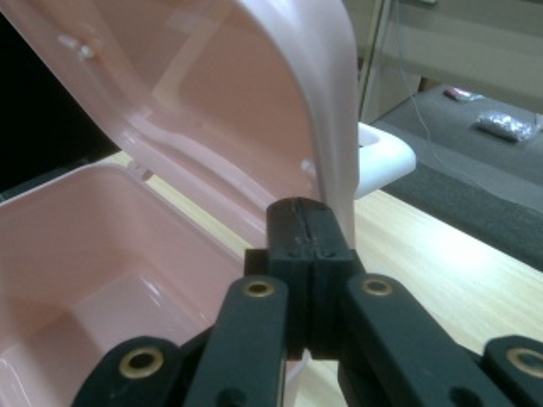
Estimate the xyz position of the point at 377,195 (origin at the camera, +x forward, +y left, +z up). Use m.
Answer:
(0.457, -0.130, 0.009)

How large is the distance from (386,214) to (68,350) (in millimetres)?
346

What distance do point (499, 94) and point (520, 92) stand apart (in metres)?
0.064

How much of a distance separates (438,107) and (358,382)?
7.217 ft

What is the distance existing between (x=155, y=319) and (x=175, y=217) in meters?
0.119

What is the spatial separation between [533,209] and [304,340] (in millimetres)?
1666

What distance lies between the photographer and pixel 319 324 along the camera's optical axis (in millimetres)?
80

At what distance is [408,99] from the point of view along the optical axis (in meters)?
2.066

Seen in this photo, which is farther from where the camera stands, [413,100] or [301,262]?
[413,100]

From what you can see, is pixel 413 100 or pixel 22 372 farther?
pixel 413 100

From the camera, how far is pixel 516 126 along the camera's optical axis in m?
1.823

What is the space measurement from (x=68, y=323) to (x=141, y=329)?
65 mm

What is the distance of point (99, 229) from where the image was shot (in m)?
0.307

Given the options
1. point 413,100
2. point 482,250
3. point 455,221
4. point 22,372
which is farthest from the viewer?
point 413,100

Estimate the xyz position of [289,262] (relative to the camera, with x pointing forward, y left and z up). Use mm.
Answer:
(80, -4, -13)

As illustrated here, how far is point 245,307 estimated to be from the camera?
65 millimetres

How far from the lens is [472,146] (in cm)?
173.4

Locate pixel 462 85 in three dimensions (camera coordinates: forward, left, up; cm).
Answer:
(143.0, -73.4, 45.4)

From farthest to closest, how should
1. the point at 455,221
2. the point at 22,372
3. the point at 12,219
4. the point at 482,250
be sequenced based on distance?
the point at 455,221
the point at 482,250
the point at 22,372
the point at 12,219

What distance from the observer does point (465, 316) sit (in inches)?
13.21

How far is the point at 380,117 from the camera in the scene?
1.912 m

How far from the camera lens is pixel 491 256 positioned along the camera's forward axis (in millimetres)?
390

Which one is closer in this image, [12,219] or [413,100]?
[12,219]
